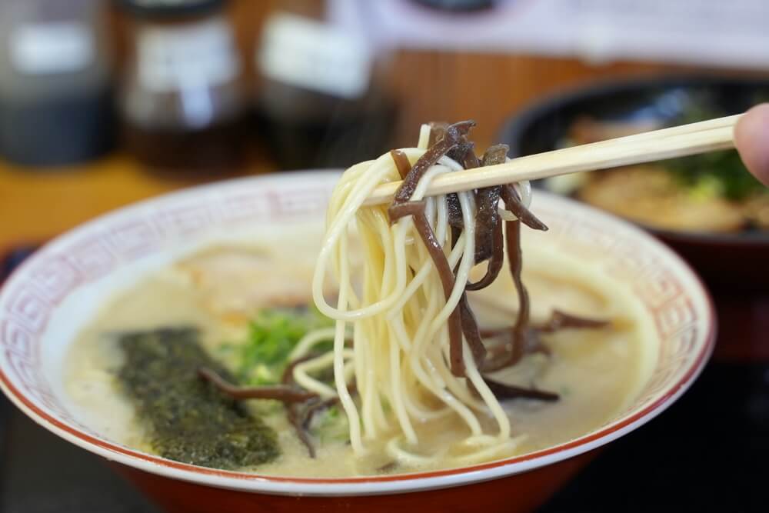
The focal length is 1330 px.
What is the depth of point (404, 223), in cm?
36.3
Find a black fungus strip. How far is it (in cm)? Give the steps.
Pixel: (442, 274)
Endpoints: (411, 201), (464, 374)
Apparent size = sqrt((464 - 411)**2 + (374 - 201)**2) = 181 px
True size ~ 4.9 cm
Distance from the camera = focal length * true size / apparent size = 1330 * 4.9 / 181 = 36.0 cm
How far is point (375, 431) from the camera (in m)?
0.39
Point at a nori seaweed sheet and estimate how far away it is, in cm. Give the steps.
Pixel: (190, 402)
Endpoints: (121, 334), (251, 465)
Apparent size = sqrt((251 - 121)**2 + (465 - 334)**2) = 185 px
True size ~ 5.5 cm
Distance from the camera = focal length * true size / apparent size = 1330 * 5.5 / 185 = 39.5 cm
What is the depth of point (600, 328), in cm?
43.4
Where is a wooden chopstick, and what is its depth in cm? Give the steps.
Pixel: (586, 158)
Endpoints: (367, 198), (734, 130)
Apparent size = sqrt((734 - 367)**2 + (198 - 130)**2) = 373 px
True size ~ 9.6 cm
Distance from the camera = focal length * true size / apparent size = 1330 * 9.6 / 373 = 34.2 cm
